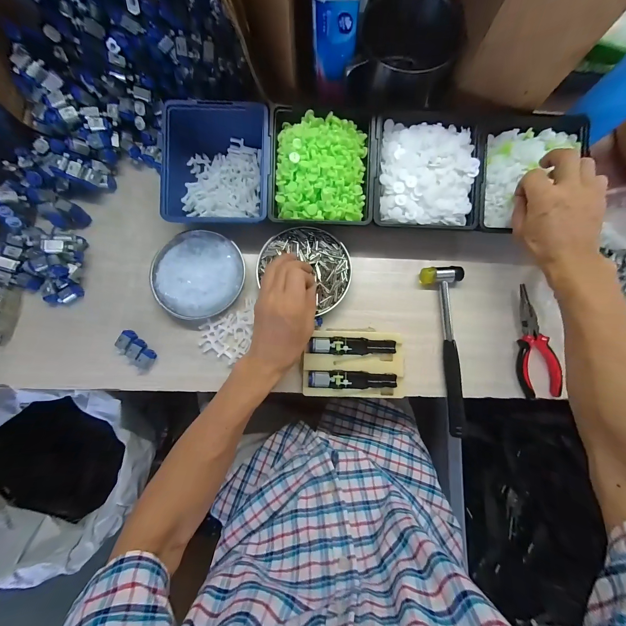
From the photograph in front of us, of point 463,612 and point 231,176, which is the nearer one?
point 463,612

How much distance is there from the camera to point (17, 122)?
403mm

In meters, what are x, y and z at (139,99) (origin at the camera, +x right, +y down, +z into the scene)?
(-0.266, -0.327, 0.419)

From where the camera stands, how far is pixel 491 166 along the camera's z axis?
38.5 centimetres

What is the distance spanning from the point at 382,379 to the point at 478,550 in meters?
0.406

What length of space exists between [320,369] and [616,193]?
1.747ft

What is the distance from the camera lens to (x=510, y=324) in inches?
16.20

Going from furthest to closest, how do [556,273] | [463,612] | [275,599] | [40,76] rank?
[40,76]
[556,273]
[275,599]
[463,612]

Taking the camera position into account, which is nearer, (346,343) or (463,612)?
(463,612)

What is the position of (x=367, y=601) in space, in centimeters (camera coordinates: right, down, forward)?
(4.8, 25.4, 24.1)

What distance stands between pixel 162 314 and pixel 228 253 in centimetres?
13.6

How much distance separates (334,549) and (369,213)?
0.419 metres

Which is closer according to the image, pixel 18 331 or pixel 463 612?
pixel 463 612

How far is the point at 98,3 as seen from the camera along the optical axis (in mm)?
369

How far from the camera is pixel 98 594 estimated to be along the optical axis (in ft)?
0.754

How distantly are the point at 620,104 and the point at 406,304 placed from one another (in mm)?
376

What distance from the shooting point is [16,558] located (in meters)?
0.483

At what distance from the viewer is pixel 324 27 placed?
353 mm

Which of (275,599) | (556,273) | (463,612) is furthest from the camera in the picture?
(556,273)

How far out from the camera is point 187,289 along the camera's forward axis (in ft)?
1.284

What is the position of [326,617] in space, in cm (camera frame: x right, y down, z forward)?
(1.1, 25.1, 22.6)

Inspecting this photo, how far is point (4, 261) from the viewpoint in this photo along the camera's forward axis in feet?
1.269

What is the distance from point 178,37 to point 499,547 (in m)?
0.988
